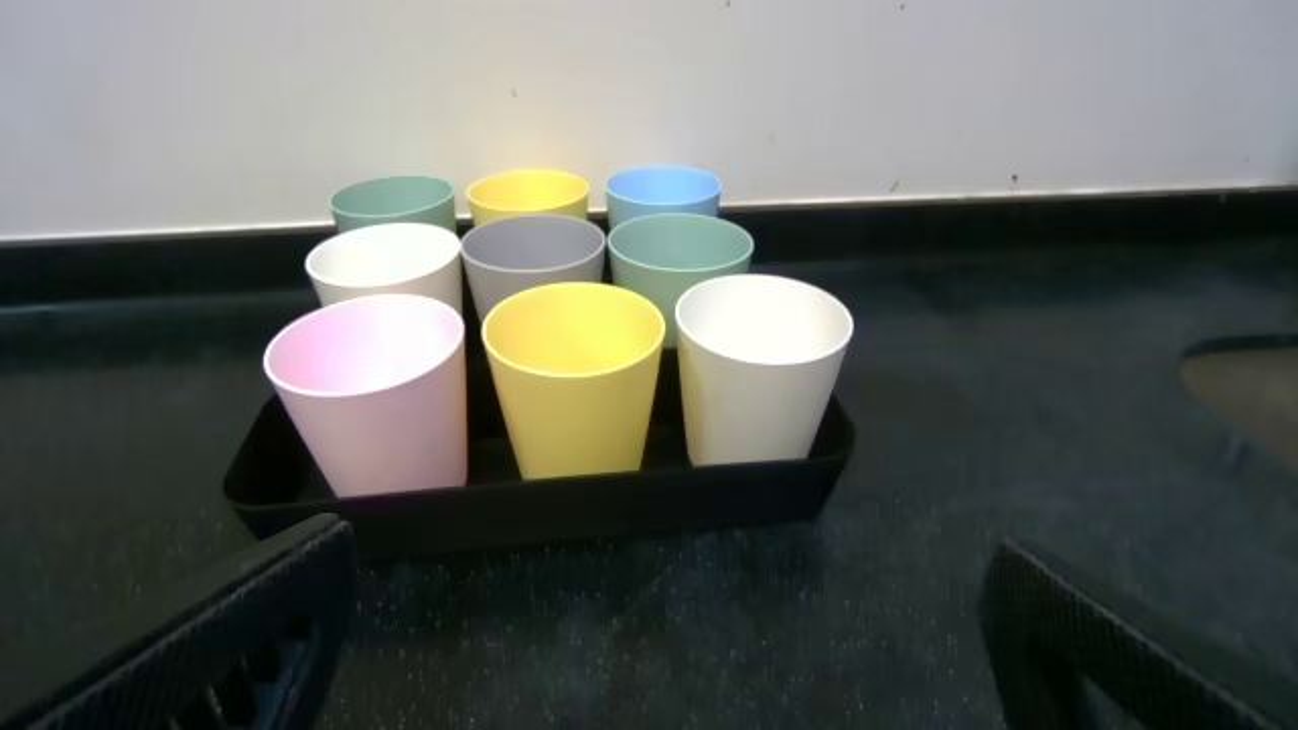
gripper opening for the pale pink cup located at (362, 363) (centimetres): 6.7
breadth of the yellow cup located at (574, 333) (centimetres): 6.3
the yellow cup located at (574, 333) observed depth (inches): 12.0
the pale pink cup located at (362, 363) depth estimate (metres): 0.290
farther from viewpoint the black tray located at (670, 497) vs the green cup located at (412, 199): green cup
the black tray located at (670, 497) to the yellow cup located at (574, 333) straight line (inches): 3.4
